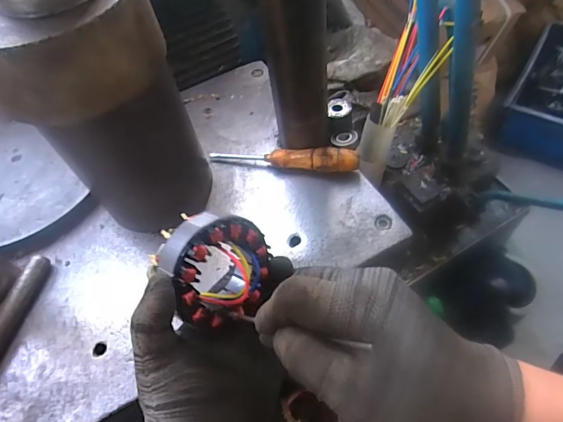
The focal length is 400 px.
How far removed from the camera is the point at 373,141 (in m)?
0.550

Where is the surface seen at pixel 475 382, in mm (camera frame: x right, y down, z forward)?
(106, 93, 214)

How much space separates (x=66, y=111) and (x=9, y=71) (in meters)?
0.043

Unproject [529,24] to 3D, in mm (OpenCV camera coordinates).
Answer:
(649, -488, 1016)

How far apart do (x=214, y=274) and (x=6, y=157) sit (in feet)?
1.180

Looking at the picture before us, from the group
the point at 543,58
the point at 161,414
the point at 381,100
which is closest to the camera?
the point at 161,414

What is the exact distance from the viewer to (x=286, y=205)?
0.482 meters

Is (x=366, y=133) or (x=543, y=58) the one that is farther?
(x=543, y=58)

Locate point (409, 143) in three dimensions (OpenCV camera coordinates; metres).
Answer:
(0.200, -0.106, 0.616)

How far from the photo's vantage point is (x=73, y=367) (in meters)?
0.406

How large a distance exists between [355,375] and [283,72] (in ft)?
1.041

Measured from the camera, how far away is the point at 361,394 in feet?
0.653

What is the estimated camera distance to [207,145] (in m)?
0.543

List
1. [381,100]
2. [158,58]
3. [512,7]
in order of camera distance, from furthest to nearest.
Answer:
[512,7], [381,100], [158,58]

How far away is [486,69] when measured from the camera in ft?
2.992

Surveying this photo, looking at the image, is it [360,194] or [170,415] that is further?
[360,194]

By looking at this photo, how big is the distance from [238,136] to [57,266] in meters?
0.265

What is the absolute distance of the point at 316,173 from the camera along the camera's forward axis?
50.3cm

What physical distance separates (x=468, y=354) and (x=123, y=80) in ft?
1.002

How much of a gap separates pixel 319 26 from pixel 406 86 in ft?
0.621

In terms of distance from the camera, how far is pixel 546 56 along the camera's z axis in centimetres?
98.8

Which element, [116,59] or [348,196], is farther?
[348,196]

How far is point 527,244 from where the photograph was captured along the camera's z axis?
819 millimetres
